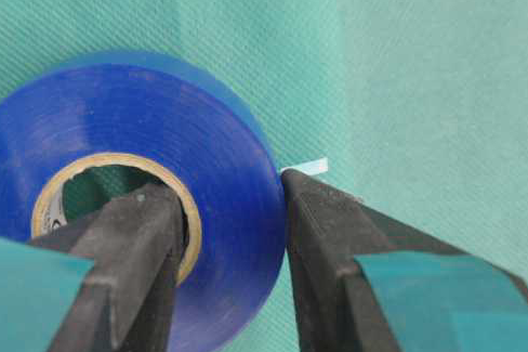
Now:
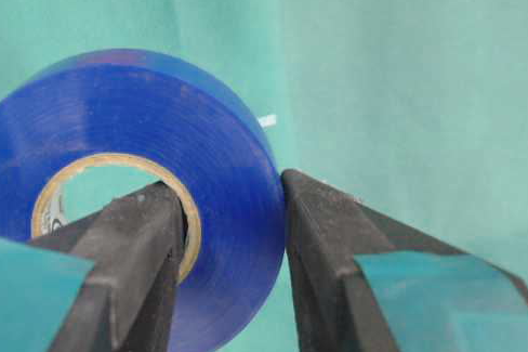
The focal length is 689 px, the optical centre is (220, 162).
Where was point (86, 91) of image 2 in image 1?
moved
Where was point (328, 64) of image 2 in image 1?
[409, 80]
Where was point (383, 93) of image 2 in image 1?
[490, 125]
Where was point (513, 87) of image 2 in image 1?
out of view
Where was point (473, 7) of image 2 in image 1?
out of view
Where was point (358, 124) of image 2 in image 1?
[451, 171]
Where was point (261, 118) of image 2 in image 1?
[306, 162]
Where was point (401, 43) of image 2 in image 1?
[521, 50]
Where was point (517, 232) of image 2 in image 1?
out of view
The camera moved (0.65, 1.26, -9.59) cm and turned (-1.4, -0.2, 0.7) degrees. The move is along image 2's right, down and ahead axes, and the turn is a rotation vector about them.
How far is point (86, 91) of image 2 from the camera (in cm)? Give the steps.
Match in image 1: it moved, so can't triangulate
Estimated depth ≈ 13.6 cm
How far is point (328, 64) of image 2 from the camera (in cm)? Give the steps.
Match in image 1: (409, 80)
Lens distortion: small
With the camera's turn undone = (409, 80) rotated by (1.4, 0.2, -0.7) degrees = (411, 60)
Parallax in x = 411 - 328 = 83 px
Pixels from centre = 411 - 220 = 191 px
Depth = (focal length × move right - pixels from centre × move ahead) / parallax = (689 × 0.65 - 191 × (-9.59)) / 83 = (447.85 - (-1831.69)) / 83 = 2279.54 / 83 = 27.5 cm
